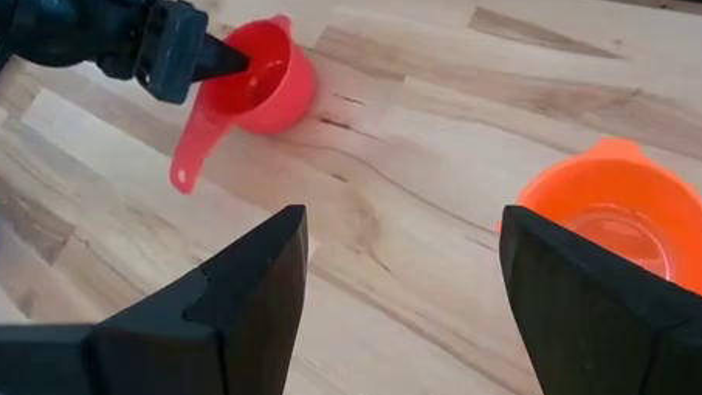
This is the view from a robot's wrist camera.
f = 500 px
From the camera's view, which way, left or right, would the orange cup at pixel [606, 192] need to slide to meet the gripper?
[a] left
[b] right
a
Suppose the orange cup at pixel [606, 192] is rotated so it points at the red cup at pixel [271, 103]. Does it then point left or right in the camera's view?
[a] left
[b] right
a
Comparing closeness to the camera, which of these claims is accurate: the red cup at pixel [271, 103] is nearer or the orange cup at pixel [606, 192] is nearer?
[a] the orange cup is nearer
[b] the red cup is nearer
a
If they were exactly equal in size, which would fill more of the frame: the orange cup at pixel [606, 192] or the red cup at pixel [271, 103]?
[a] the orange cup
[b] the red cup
a
